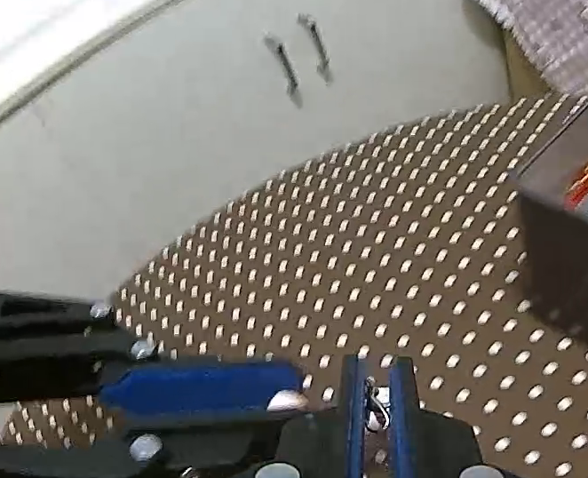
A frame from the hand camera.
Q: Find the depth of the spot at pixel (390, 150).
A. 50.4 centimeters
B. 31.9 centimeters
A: B.
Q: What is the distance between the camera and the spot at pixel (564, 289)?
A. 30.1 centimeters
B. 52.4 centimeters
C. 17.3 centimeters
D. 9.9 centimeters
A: C.
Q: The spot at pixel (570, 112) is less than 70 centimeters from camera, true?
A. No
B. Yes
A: B.
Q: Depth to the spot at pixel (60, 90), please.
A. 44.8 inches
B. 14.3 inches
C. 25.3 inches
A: C.
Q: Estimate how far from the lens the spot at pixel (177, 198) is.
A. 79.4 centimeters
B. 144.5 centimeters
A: A.
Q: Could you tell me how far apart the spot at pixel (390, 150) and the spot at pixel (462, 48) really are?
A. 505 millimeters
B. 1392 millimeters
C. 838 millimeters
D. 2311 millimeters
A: C.
